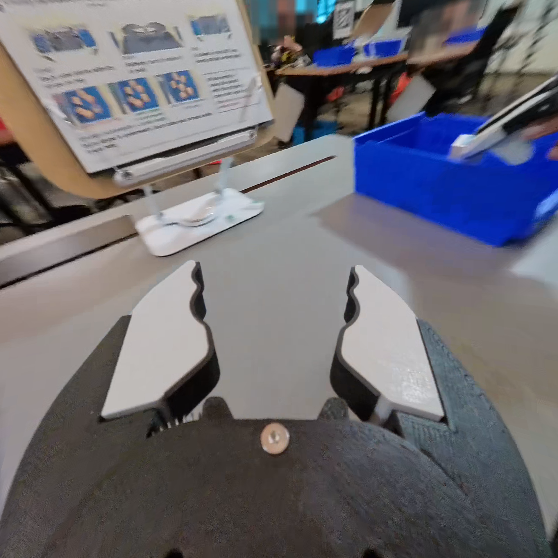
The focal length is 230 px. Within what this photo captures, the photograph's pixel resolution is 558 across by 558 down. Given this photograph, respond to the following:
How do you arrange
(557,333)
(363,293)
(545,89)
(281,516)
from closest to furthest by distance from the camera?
(281,516)
(363,293)
(557,333)
(545,89)

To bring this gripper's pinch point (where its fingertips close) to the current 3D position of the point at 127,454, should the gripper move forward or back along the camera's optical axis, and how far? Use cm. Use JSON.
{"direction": "back", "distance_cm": 9.4}

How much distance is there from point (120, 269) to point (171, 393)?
1.320 feet

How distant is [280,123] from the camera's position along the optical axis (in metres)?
2.499

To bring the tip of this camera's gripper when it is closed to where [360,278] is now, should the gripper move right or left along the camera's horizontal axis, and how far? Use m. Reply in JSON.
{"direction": "right", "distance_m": 0.040}

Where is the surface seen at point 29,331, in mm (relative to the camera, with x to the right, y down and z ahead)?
(-332, 70, 312)

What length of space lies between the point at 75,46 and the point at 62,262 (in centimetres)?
32.7

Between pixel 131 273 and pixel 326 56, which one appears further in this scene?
pixel 326 56

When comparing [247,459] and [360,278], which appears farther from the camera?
[360,278]

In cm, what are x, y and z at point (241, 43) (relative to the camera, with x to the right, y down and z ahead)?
(-5.5, -34.4, 34.2)

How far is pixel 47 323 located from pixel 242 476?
0.412 metres

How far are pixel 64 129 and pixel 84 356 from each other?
10.18 inches

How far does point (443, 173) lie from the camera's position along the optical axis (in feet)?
1.092

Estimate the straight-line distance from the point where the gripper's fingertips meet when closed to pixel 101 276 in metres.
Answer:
0.370

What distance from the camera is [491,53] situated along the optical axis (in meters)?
2.405

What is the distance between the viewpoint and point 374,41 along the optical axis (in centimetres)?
215.4

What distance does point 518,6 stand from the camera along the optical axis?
2.062 metres

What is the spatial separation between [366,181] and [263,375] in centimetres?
40.4

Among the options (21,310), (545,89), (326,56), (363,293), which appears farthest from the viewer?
(326,56)

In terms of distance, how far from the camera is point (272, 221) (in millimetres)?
445

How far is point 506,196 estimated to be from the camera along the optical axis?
0.952 feet

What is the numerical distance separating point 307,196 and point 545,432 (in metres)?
0.460

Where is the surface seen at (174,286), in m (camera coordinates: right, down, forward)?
(-0.046, 0.003, 0.102)

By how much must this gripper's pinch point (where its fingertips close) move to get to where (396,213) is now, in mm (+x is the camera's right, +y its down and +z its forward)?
(212, -108, 277)

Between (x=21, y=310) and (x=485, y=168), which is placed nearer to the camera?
(x=485, y=168)

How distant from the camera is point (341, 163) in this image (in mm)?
618

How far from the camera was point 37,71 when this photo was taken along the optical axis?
245mm
